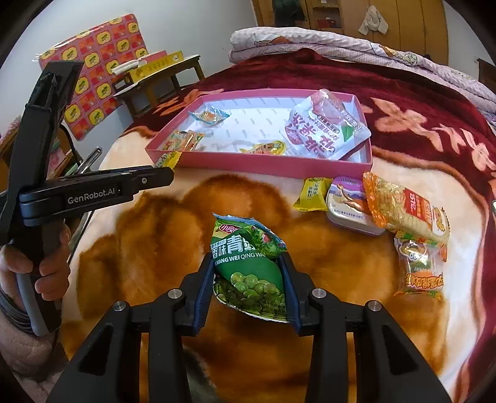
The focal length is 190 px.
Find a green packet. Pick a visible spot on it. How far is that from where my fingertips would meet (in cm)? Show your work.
Where the fingertips would meet: pixel (250, 260), depth ≈ 12.9 cm
Green packet: pixel (248, 284), depth ≈ 9.0 cm
Ahead = object depth - fingertip depth = 9.0 - 12.9 = -3.9 cm
Right of the fingertips ≈ -0.1 cm
Down from the fingertips ≈ 0.2 cm
Total distance = √(ahead² + right² + down²) = √((-3.9)² + (-0.1)² + 0.2²) = 3.9 cm
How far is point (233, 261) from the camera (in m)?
0.10
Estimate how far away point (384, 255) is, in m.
0.12
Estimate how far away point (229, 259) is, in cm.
9.9
